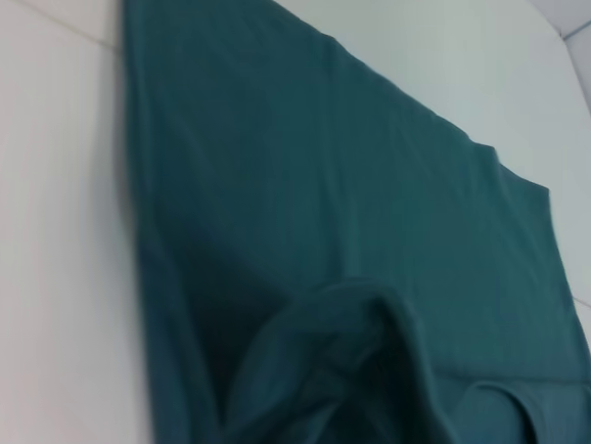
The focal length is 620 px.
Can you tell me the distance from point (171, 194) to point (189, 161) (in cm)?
2.9

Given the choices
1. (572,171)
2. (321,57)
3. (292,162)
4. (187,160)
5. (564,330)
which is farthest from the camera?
(572,171)

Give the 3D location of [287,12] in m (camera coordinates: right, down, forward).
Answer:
(-0.006, -0.162, 0.487)

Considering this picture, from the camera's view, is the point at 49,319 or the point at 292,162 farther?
the point at 292,162

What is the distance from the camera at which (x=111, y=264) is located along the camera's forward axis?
28.4 cm

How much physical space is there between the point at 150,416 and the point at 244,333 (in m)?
0.068

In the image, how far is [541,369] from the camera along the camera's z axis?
0.532 metres

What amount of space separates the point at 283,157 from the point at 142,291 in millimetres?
154

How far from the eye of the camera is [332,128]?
460 millimetres

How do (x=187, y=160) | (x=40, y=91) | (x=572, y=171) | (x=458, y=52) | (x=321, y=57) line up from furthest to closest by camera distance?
(x=572, y=171), (x=458, y=52), (x=321, y=57), (x=187, y=160), (x=40, y=91)

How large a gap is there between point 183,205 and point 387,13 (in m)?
0.385

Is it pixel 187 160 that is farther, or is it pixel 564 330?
pixel 564 330

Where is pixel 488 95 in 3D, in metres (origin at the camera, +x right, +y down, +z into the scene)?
(0.224, -0.147, 0.733)

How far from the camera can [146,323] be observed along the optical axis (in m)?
0.281

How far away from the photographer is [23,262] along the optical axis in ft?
0.837

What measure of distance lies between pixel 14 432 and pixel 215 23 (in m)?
0.284

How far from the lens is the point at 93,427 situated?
0.809ft

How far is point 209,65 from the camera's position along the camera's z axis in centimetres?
39.1

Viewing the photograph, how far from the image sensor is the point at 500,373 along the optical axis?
48.6 centimetres

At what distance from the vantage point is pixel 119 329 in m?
0.272

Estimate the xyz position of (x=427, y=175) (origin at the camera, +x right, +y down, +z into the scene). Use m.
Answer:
(0.114, -0.040, 0.540)

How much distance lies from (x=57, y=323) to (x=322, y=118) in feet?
0.856

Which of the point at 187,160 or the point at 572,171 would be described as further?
the point at 572,171
